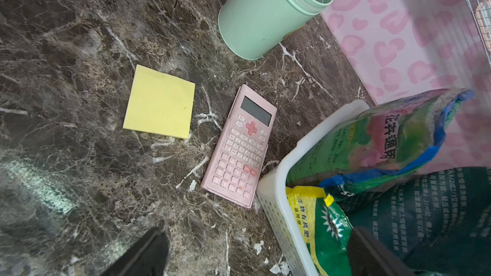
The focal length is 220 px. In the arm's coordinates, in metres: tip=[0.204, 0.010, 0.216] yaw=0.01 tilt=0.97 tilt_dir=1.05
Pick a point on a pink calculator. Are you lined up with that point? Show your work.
Pink calculator: pixel (239, 148)
Going straight down, the gripper lands at: (152, 210)
Offset right in the image ≈ 0.104 m
Offset up in the image ≈ 0.077 m
Image right, in the arm's axes = (cos(yaw), sin(yaw)) = (cos(0.01), sin(0.01)) = (1.000, 0.010)
Image up, in the arm's axes = (-sin(yaw), cos(yaw)) = (-0.010, 1.000)
Move = offset right · image right + offset up · image up = 0.104 · (1.000, 0.010) + 0.077 · (-0.010, 1.000) = (0.103, 0.078) m
Goal = tip + move = (0.204, 0.010) + (0.103, 0.078) = (0.307, 0.088) m
Length of the move = √(0.103² + 0.078²) = 0.129 m
Lined up (within 0.02 m)? 0.129 ≥ 0.02, so no
